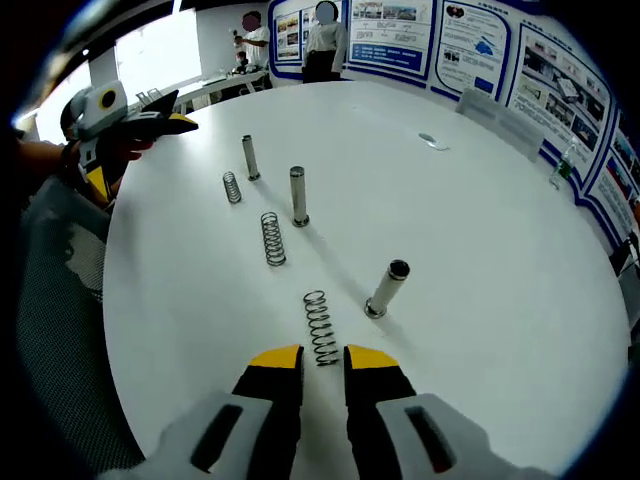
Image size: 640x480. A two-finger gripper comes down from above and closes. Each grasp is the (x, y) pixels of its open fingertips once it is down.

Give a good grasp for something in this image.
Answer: [[364, 298], [403, 289]]

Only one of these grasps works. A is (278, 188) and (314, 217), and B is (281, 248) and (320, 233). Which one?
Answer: A

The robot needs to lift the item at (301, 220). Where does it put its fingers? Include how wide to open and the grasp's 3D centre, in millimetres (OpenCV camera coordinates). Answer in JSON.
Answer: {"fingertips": [[274, 189], [327, 211]], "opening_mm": 57, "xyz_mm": [-21, -41, 177]}

